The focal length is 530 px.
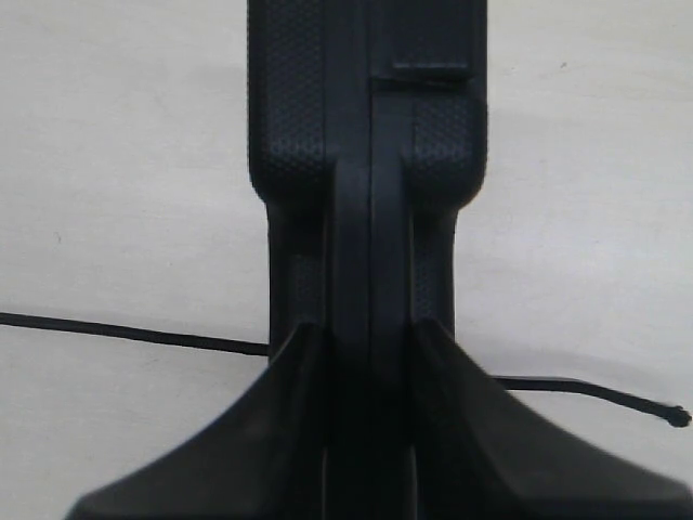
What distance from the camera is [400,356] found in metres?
0.10

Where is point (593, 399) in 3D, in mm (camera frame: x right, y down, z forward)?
(149, 96, 323)

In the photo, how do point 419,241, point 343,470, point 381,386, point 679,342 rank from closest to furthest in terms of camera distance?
point 343,470, point 381,386, point 419,241, point 679,342

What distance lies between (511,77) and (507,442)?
30.1cm

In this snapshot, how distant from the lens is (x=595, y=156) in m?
0.33

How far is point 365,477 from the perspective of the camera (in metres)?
0.10

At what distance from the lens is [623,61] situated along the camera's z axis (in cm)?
32.8

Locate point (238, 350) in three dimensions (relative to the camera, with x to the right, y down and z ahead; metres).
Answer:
(-0.065, 0.069, 0.328)

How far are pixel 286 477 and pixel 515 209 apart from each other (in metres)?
0.29

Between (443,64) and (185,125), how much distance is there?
0.25m

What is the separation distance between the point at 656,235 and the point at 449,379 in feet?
0.96

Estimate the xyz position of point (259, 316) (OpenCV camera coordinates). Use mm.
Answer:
(-53, 48, 328)

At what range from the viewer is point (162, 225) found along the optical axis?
332mm

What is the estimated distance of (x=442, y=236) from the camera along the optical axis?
139 millimetres

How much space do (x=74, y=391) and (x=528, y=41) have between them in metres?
0.35

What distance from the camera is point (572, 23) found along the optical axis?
1.081 feet

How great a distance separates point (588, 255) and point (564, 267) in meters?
0.02

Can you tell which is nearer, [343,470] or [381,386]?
[343,470]

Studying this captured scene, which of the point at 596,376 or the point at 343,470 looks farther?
the point at 596,376

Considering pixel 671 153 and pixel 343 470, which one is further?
pixel 671 153

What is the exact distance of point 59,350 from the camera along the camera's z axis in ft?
1.09

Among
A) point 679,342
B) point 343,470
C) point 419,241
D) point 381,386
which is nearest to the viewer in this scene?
point 343,470

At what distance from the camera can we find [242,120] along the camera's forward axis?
33.2 cm
